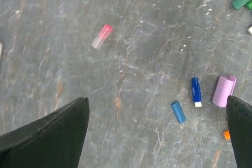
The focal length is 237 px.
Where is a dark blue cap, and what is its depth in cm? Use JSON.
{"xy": [195, 91], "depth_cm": 33.2}
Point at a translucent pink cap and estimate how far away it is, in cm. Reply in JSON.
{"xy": [101, 36], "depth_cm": 34.9}
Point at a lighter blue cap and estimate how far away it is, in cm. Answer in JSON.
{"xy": [178, 112], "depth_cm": 34.3}
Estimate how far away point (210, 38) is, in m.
0.332
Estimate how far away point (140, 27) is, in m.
0.346
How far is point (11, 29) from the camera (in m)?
0.380
